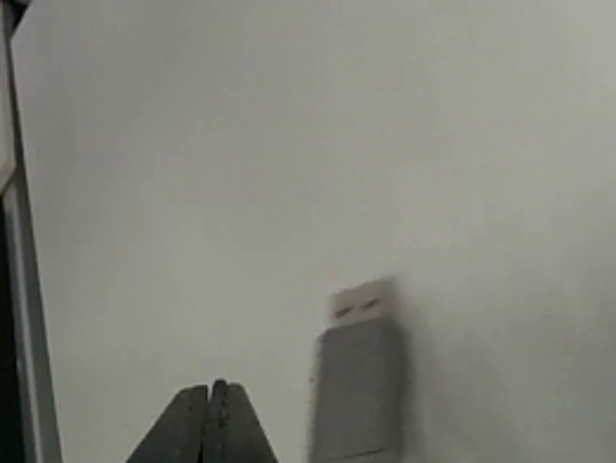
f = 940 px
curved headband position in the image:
curved headband not found
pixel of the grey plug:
(x=359, y=388)
